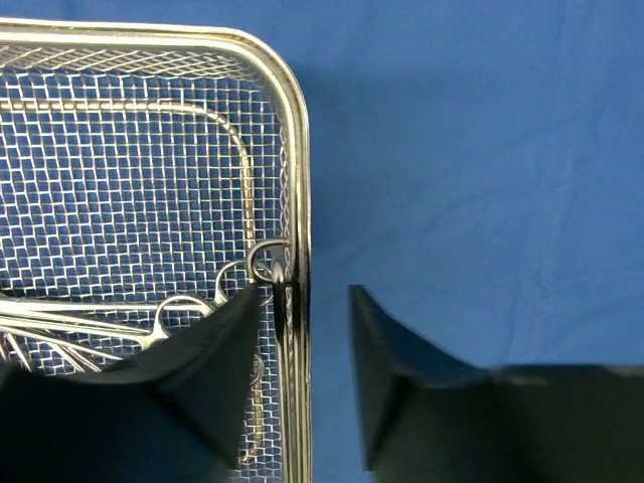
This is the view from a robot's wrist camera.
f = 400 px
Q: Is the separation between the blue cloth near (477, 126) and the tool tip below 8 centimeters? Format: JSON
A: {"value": false}
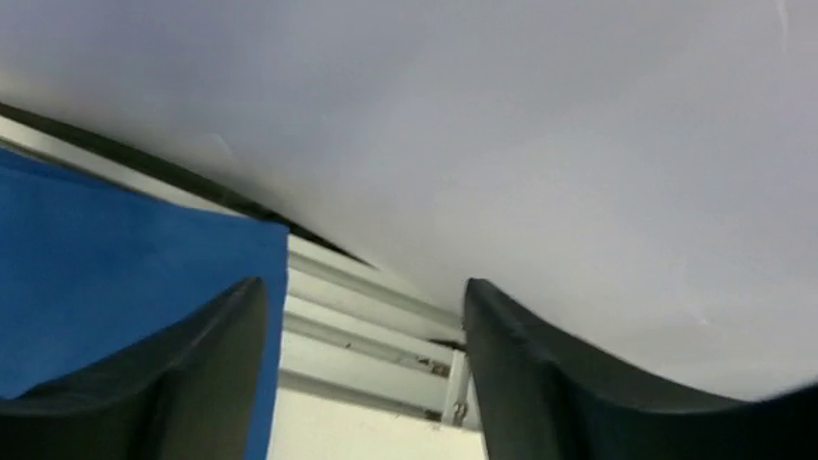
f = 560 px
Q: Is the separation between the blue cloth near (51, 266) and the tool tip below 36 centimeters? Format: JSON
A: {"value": true}
